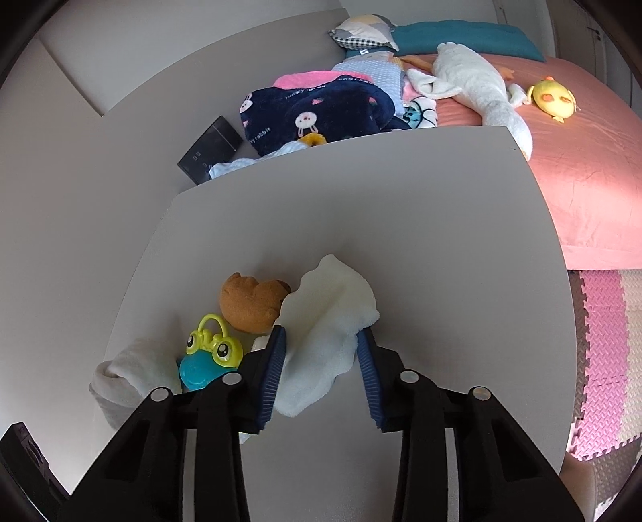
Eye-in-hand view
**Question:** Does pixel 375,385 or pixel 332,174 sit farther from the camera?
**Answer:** pixel 332,174

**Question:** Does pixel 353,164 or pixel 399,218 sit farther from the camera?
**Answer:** pixel 353,164

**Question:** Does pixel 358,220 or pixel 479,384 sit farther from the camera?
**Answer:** pixel 358,220

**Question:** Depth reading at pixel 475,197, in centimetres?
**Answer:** ~14 cm

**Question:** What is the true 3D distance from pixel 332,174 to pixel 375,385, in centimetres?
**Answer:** ~18 cm

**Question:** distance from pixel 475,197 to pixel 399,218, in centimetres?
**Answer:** ~6 cm

